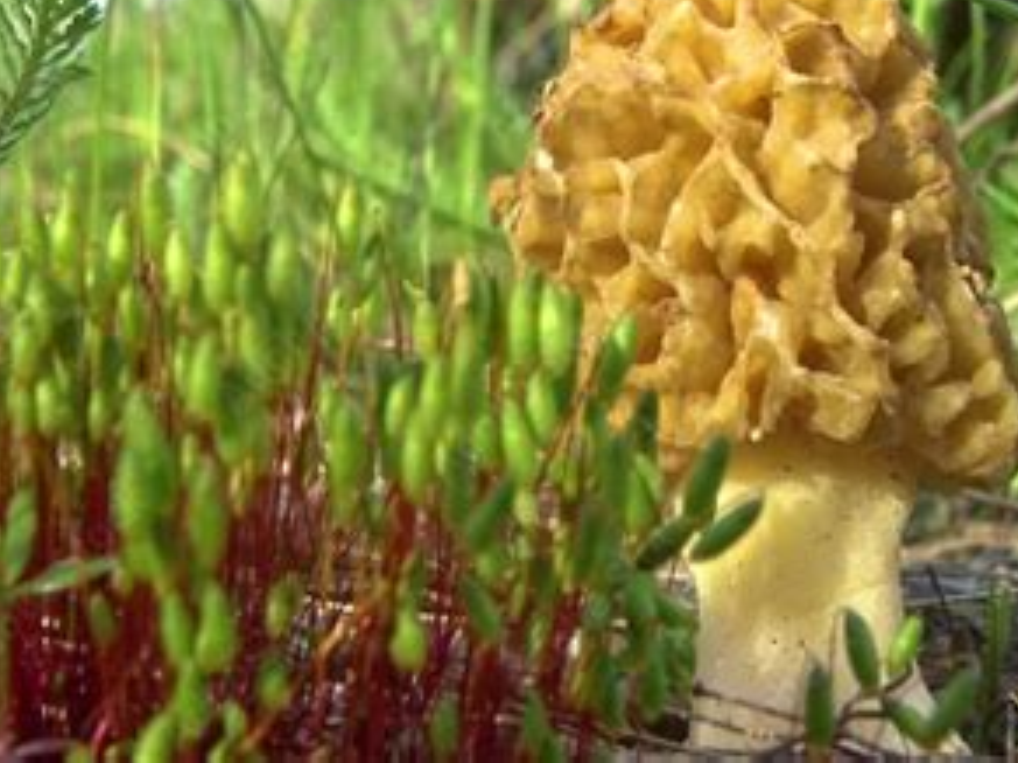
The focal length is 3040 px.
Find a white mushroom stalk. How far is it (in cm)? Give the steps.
Position in the image: (799, 593)
Endpoints: (757, 747), (837, 449)
Apparent span = √((837 - 757)² + (747 - 449)²) = 309 px
Actual span ≈ 2.1 cm
Depth = focal length · actual span / apparent span = 3040 · 2.1 / 309 = 20.7 cm
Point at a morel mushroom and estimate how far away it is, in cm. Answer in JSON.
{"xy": [774, 274], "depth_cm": 20.5}
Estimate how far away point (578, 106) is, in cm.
20.6
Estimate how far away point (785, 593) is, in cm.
20.9
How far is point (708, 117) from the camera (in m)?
0.204
